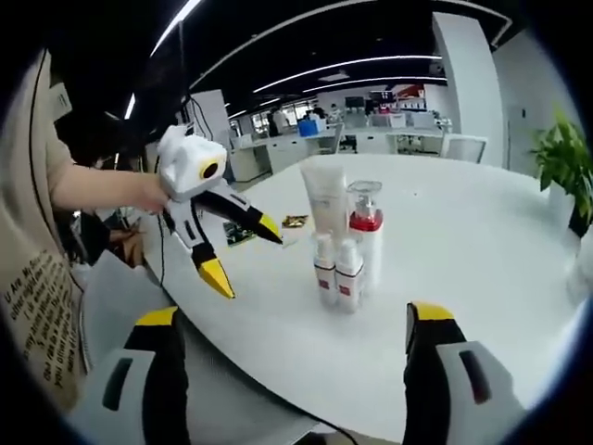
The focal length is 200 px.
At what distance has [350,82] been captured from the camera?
14.331ft

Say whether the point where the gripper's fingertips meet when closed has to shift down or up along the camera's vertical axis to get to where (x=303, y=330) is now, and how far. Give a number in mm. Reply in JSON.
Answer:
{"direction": "down", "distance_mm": 97}

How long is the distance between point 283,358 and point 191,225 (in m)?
0.204

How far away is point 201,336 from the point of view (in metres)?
0.272

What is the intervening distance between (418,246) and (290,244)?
279 mm

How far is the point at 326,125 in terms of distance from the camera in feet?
10.651

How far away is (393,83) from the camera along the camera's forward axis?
155.79 inches

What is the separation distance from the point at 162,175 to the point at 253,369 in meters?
0.269

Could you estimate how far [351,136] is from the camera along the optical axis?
232.5cm

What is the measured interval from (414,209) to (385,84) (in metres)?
5.779

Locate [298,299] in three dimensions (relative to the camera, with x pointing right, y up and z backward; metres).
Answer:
(0.007, -0.125, -0.298)

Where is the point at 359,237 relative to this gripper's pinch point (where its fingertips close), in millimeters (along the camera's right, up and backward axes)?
(65, 38, -90)

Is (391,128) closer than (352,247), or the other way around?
(352,247)

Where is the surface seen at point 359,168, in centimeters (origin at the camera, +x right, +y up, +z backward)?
(30.6, 25.3, -85.2)

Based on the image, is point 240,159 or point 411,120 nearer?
point 411,120

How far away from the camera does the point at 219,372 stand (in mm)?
211

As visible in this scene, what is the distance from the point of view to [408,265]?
11.79 inches

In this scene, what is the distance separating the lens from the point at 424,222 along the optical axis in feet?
1.279

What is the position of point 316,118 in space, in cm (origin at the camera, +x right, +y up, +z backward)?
(38.1, 180.1, -301.8)

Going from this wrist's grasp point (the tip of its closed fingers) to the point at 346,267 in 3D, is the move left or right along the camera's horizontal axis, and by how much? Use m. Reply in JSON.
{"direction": "right", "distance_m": 0.048}

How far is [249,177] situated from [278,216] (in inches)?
141.40

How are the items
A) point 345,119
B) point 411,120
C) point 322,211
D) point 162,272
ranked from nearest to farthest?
point 322,211 → point 162,272 → point 411,120 → point 345,119

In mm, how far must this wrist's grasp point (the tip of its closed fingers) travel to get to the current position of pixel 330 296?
140

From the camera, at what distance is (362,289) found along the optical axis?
24.3 cm

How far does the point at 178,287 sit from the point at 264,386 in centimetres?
30.6

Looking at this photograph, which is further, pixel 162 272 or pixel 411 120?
pixel 411 120

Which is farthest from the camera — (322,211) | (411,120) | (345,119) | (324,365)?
(345,119)
